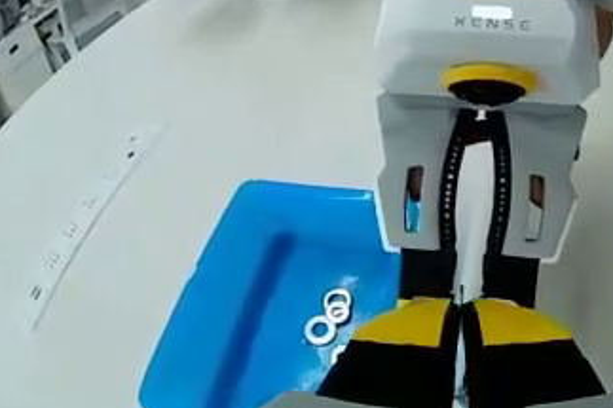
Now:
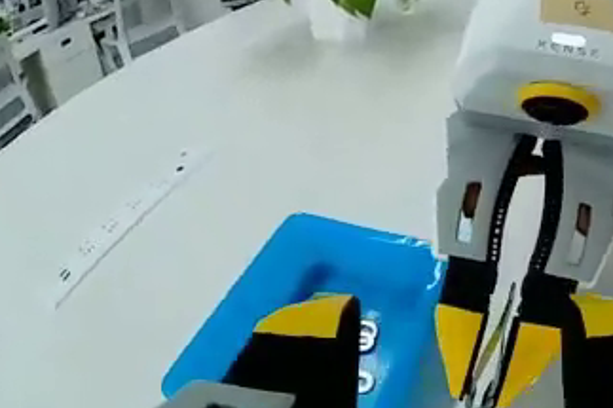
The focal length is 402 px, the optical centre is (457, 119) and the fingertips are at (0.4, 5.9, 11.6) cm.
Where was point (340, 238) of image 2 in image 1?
[298, 201]
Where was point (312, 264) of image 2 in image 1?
[274, 234]
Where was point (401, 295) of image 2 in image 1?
[373, 256]
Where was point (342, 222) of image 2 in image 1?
[298, 184]
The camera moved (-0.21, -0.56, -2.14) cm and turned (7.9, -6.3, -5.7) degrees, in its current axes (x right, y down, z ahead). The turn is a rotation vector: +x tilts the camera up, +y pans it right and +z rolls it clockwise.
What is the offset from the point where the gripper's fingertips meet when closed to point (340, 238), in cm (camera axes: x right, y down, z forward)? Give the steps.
Match in image 1: (298, 201)
Lens distortion: too large to triangulate
Depth by eye ≈ 26.3 cm
Right of the camera ≈ -8.2 cm
Down from the camera ≈ 8.3 cm
From the fingertips = (right, down, depth) - fingertips = (-8.2, 8.3, 26.3) - (0.4, 5.9, 11.6) = (-8.6, 2.4, 14.7) cm
Between the fingers? no
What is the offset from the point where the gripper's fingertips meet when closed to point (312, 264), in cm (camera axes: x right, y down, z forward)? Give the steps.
Match in image 1: (274, 234)
Lens distortion: too large to triangulate
Depth by eye ≈ 27.3 cm
Right of the camera ≈ -10.9 cm
Down from the camera ≈ 10.9 cm
From the fingertips = (right, down, depth) - fingertips = (-10.9, 10.9, 27.3) - (0.4, 5.9, 11.6) = (-11.3, 5.0, 15.7) cm
Between the fingers? no
